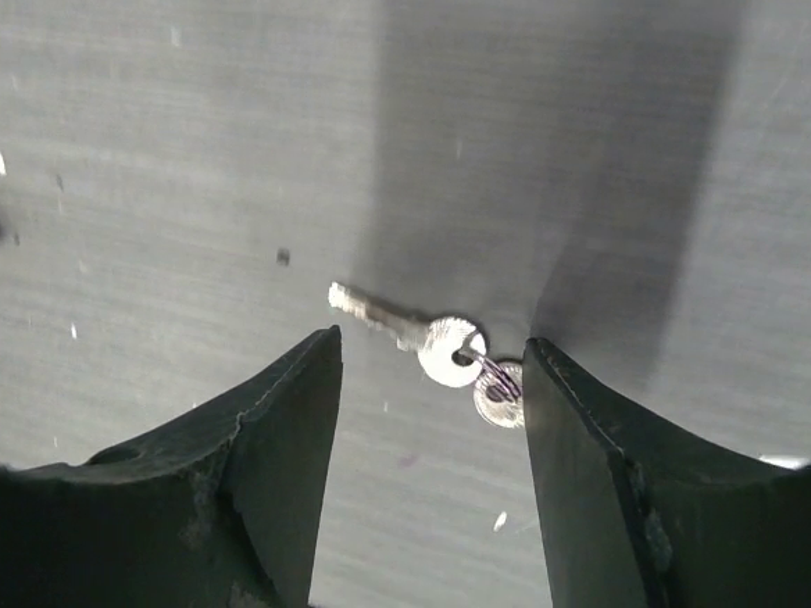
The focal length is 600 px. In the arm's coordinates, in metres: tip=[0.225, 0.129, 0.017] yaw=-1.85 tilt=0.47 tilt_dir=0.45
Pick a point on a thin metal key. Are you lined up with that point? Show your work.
Thin metal key: at (436, 338)
Where the gripper would land: (436, 326)
Gap right in the image ≈ 0.000 m
Gap up in the image ≈ -0.003 m
Image right, in the arm's axes = (cos(yaw), sin(yaw)) = (cos(-1.85), sin(-1.85)) = (-0.276, -0.961)
Image up, in the arm's axes = (-sin(yaw), cos(yaw)) = (0.961, -0.276)
Move = gap right * image right + gap up * image up = 0.000 * (-0.276, -0.961) + (-0.003) * (0.961, -0.276) = (-0.003, 0.001) m
New position = tip + move = (0.225, 0.129) + (-0.003, 0.001) = (0.222, 0.130) m
Distance to move = sqrt((-0.003)^2 + 0.001^2) = 0.003 m
Lined up (within 0.02 m)? 0.003 < 0.02, so yes
